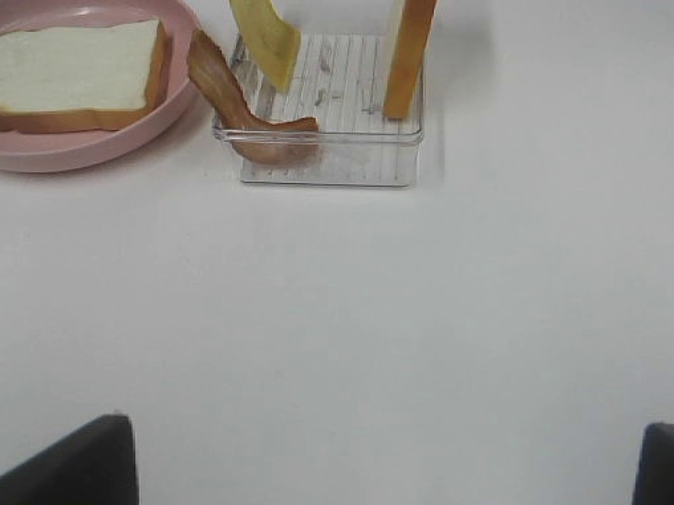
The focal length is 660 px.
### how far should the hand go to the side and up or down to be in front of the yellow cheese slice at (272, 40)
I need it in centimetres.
Left 8.0 cm, up 7.2 cm.

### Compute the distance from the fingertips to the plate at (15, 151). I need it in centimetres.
~41.2 cm.

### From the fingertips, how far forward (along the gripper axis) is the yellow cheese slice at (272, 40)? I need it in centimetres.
~43.4 cm.

